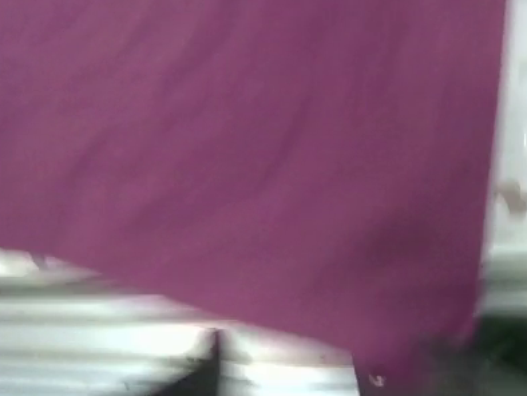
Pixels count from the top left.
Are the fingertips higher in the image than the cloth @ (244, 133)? no
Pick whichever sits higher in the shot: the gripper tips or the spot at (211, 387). the gripper tips
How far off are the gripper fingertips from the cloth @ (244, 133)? 12.9 cm
